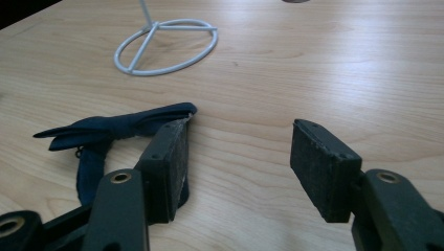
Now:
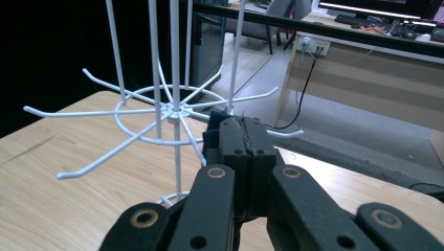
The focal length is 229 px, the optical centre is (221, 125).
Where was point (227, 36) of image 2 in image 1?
out of view
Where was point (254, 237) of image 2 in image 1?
[238, 36]
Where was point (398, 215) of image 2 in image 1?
on the gripper
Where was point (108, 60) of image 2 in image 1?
out of view
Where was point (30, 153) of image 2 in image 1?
[25, 32]
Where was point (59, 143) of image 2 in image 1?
[50, 23]
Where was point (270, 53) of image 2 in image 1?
out of view
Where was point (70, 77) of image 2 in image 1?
hidden
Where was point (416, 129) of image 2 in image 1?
out of view
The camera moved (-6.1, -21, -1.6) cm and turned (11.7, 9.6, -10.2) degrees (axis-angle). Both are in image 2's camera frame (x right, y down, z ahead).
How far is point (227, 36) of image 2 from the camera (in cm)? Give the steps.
In image 1: out of view, so can't triangulate
Depth ≈ 354.1 cm
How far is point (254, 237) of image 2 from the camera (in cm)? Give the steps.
In image 1: (238, 36)
Lens distortion: small
Without the rotation = (238, 36) rotated by (-11.7, -9.6, 10.2) degrees = (210, 87)
Disparity in y = 87 − 237 = -150 px
Pixels from centre = 87 − 125 = -38 px
Depth = (focal length × move down − pixels from centre × move ahead) ÷ disparity = (229 × (-21) − (-38) × (-1.6)) ÷ (-150) = (-4809 − 60.8) ÷ (-150) = -4869.8 ÷ (-150) = 32.5 cm
